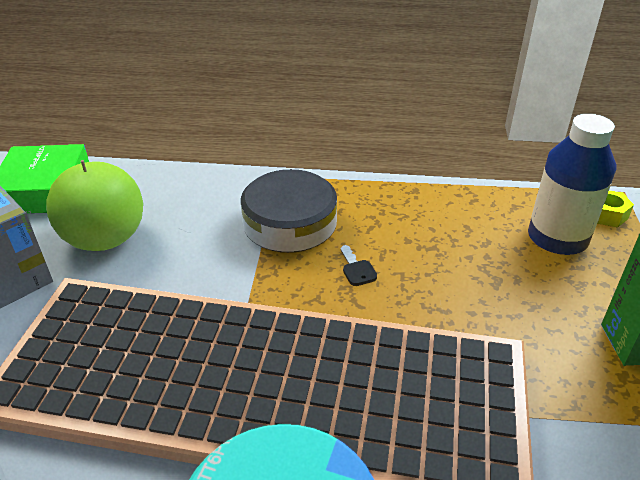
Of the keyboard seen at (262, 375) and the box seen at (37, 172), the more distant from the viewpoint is the box.
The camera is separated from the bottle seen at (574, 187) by 49.0 cm.
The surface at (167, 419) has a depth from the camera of 39.3 cm.
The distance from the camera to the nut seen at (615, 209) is 55.3 cm.
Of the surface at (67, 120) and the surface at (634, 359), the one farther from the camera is the surface at (67, 120).
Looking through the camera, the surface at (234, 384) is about 41.3 cm away.
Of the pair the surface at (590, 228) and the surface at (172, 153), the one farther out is the surface at (172, 153).
